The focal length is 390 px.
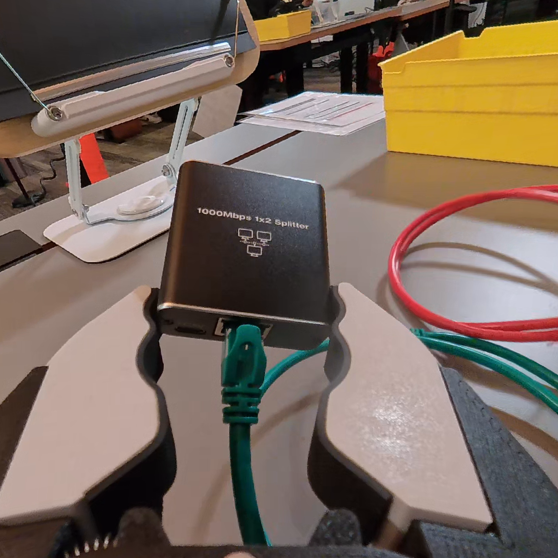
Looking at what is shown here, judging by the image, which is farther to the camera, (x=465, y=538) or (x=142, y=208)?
(x=142, y=208)

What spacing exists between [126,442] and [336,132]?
65.6 centimetres

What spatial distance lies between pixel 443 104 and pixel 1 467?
516 millimetres

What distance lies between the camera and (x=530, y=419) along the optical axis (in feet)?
0.645

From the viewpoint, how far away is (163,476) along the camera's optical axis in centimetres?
7.0

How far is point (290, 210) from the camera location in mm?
134

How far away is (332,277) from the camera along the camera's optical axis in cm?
32.0

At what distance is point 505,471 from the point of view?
0.068 m

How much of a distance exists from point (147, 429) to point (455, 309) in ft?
0.807

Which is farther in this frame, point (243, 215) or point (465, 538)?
point (243, 215)

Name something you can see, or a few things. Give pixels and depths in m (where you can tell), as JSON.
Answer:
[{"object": "red ethernet cord", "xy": [483, 317]}, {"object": "white stand", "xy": [104, 232], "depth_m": 0.444}, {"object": "black switch", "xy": [244, 242], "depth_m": 0.122}, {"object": "yellow bin", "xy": [533, 103], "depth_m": 0.416}, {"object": "paper sheet", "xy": [313, 112], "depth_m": 0.787}, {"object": "green ethernet cord", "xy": [241, 382]}]

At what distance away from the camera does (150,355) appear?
0.097 m

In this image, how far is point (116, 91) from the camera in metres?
0.333

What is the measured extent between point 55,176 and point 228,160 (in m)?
3.531

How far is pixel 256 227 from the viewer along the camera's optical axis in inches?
4.96

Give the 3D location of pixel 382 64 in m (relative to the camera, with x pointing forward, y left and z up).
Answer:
(0.493, -0.118, 0.249)

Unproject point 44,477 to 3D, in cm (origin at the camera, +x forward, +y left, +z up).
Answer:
(6.0, 4.0, -3.4)
